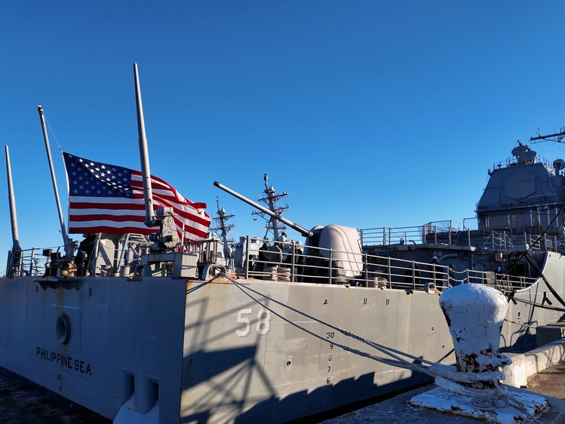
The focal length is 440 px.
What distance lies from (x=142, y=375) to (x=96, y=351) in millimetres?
1893

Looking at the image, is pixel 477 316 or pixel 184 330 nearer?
pixel 477 316

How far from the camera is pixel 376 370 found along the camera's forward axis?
30.8 ft

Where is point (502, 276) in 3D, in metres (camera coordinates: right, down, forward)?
(7.29, 2.14, 14.21)

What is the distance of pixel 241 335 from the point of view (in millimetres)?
7086

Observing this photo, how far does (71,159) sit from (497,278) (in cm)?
1297

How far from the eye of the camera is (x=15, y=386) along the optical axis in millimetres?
12415

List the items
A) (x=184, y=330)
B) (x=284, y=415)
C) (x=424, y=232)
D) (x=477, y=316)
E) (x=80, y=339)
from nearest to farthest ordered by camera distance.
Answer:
1. (x=477, y=316)
2. (x=184, y=330)
3. (x=284, y=415)
4. (x=80, y=339)
5. (x=424, y=232)

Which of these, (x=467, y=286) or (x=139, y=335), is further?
(x=139, y=335)

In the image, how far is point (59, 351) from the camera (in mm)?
9937

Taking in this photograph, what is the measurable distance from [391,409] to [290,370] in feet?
12.9

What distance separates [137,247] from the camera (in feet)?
37.3

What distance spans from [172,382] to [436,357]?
25.0 feet

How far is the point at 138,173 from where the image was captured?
10457mm

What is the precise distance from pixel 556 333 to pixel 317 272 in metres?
5.64

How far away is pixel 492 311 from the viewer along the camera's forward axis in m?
3.71

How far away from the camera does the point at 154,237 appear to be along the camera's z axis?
28.7ft

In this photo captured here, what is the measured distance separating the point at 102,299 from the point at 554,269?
15.7 meters

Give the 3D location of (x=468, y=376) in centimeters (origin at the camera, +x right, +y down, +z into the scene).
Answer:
(161, 143, 375)

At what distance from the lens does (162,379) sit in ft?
22.2

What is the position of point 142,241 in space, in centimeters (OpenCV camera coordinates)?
(-363, 78, 1161)

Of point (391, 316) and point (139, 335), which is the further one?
point (391, 316)

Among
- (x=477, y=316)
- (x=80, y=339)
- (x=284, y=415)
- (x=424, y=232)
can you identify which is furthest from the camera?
(x=424, y=232)
